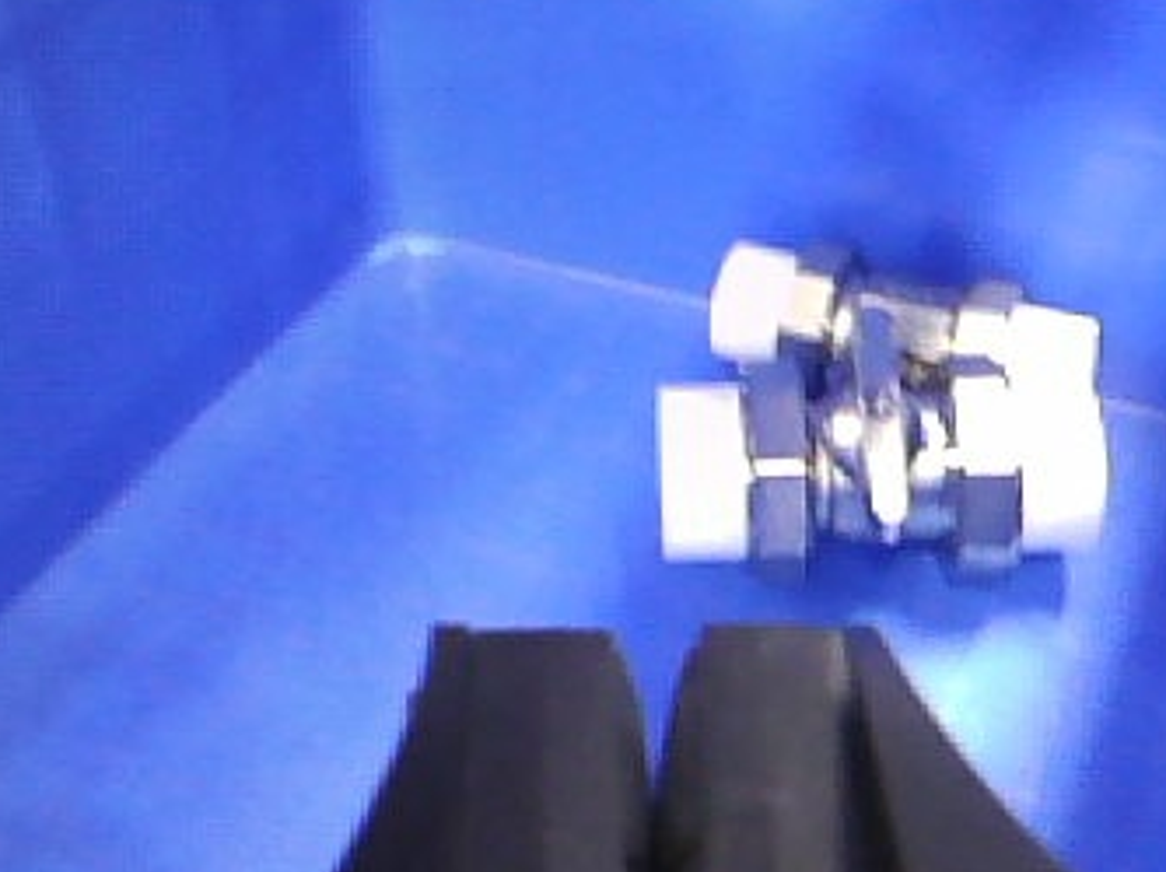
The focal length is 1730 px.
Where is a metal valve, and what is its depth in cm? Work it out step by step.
Location: (901, 411)
Opposite edges: (660, 407), (1097, 407)
Size in the image = 1097 - 660 = 437 px
True size ~ 10.3 cm
Distance = focal length * true size / size in the image = 1730 * 10.3 / 437 = 40.8 cm
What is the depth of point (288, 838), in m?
0.347
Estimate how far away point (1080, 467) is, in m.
0.391
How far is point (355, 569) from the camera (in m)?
0.407
